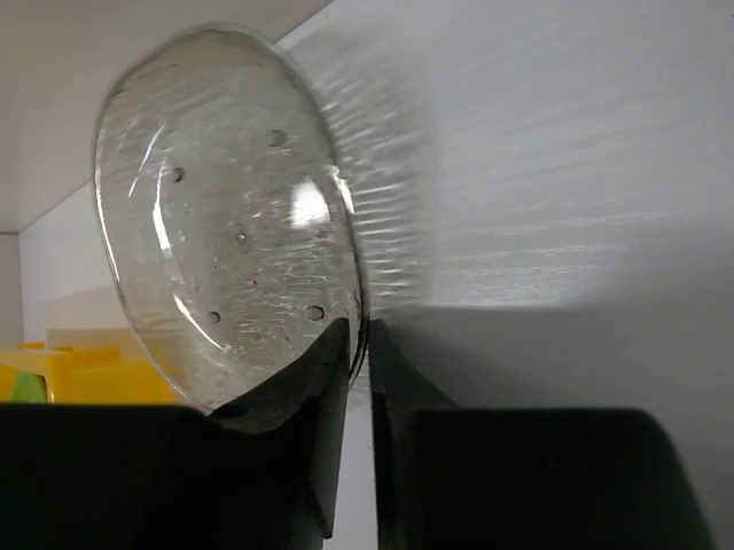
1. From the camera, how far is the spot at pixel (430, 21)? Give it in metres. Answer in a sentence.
I'd estimate 0.126 m.
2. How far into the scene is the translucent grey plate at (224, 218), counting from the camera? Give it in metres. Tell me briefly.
About 0.171 m.
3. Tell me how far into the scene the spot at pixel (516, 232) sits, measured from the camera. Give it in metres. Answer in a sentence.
I'd say 0.111 m.
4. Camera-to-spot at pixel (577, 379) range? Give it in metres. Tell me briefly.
About 0.102 m from the camera.
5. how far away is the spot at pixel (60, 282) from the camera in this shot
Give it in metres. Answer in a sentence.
The camera is 0.443 m from the spot at pixel (60, 282).
